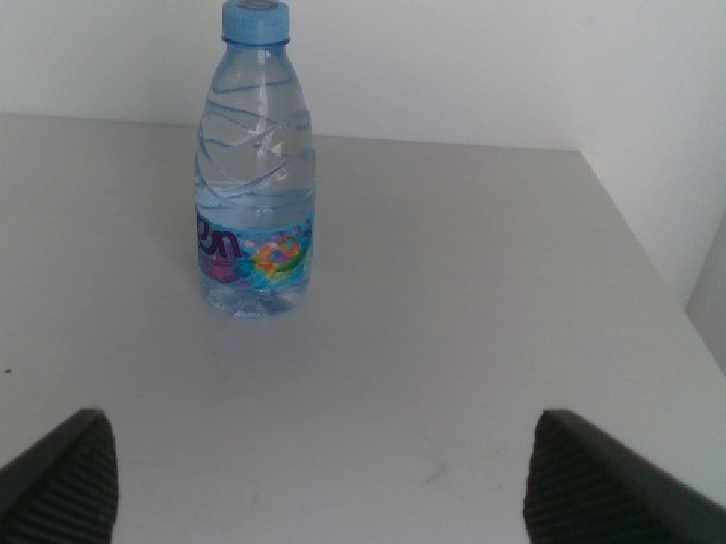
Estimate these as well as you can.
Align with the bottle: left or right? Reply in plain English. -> Left.
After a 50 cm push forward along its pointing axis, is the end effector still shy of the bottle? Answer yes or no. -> no
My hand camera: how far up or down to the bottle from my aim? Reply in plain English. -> 1.3 cm up in the wrist view.
